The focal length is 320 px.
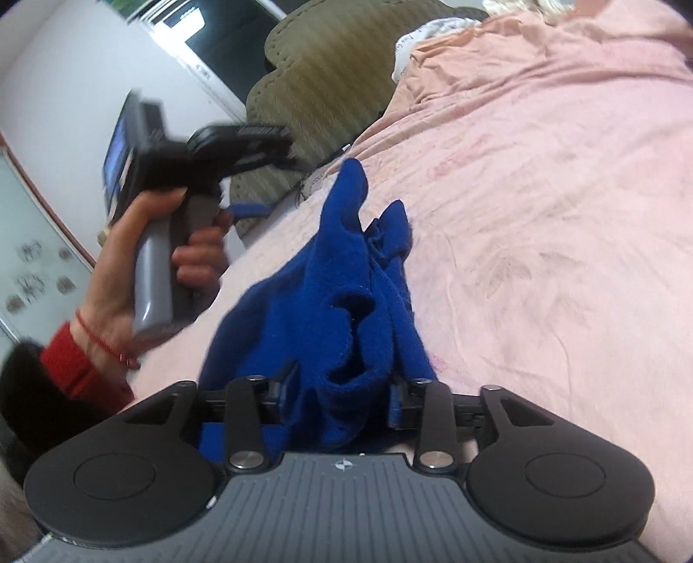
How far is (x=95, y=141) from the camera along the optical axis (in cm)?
123.4

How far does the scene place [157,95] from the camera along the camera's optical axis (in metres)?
1.262

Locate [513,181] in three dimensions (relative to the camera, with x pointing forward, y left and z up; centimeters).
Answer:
(19.3, -11.8, 7.6)

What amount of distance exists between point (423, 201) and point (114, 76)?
193.4 cm

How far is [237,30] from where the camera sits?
1249 millimetres

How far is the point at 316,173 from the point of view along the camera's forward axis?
4.339 feet

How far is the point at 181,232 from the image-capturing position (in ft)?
0.661

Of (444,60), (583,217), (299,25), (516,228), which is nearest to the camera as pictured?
(583,217)

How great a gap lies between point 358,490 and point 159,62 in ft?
6.471

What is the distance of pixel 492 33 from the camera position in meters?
0.465

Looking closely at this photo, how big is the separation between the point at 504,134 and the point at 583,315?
0.230m

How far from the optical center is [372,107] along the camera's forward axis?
1463 mm

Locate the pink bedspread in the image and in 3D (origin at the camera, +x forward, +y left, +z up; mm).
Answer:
[542, 217], at (148, -108, 40)

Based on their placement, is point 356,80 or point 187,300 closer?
point 187,300

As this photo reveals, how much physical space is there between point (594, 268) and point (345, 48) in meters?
1.730

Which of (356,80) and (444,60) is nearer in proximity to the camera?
(444,60)

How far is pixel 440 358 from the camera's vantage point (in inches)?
5.39

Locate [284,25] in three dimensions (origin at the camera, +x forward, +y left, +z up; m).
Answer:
(1.217, 0.303, 1.355)

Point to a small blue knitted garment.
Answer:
(342, 303)
